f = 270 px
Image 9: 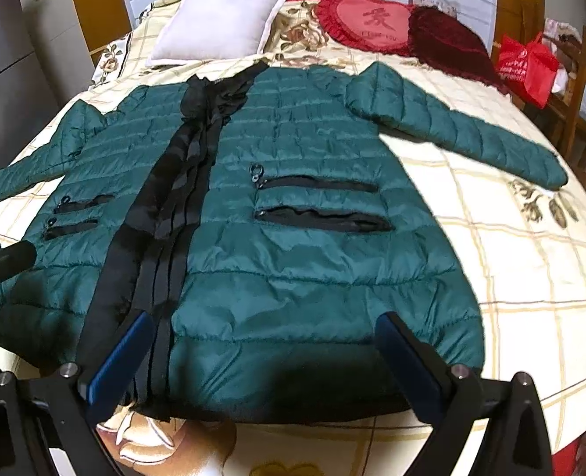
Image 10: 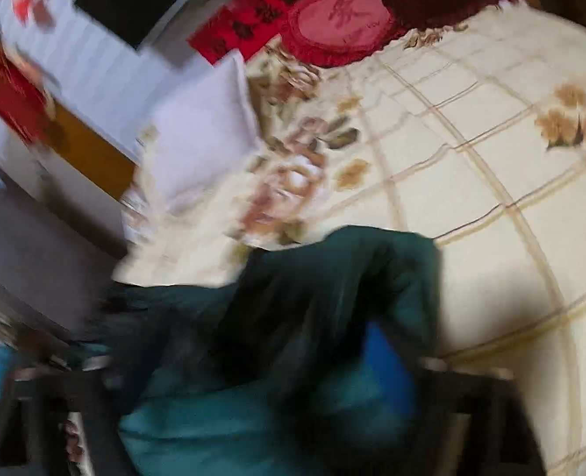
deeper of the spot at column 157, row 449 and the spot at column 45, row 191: The spot at column 45, row 191.
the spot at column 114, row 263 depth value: 133.5 cm.
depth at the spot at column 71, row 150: 102.5 cm.
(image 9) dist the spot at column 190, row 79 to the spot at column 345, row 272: 51.2 cm.
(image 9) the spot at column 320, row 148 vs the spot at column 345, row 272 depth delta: 9.9 cm.
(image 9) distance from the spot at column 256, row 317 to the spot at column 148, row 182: 17.8 cm.
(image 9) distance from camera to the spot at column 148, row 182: 23.4 cm.
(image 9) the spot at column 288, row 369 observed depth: 13.4 cm.
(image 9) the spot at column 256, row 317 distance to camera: 15.3 cm.
